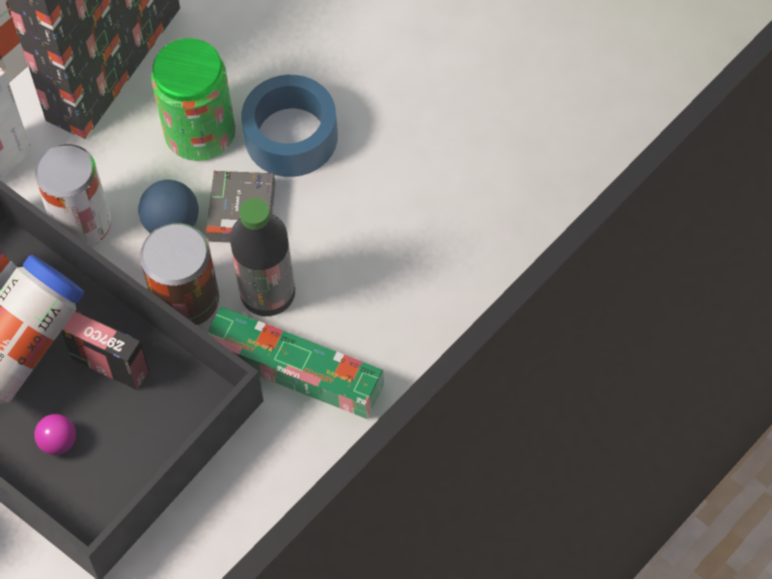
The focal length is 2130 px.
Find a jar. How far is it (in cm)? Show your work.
Pixel: (193, 99)
Edge pixels: (157, 106), (228, 92)
Size in the image = √((228 − 157)² + (106 − 92)²) = 72 px
Actual size ≈ 7.9 cm
Distance = focal length × actual size ÷ size in the image = 2130 × 7.9 ÷ 72 = 233.7 cm
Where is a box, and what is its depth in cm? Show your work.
Pixel: (105, 349)
Edge pixels: (62, 329), (148, 370)
Size in the image = √((148 − 62)² + (370 − 329)²) = 95 px
Actual size ≈ 10.5 cm
Distance = focal length × actual size ÷ size in the image = 2130 × 10.5 ÷ 95 = 235.4 cm
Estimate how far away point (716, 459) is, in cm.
302.1
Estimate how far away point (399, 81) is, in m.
2.462
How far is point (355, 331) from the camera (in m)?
2.316
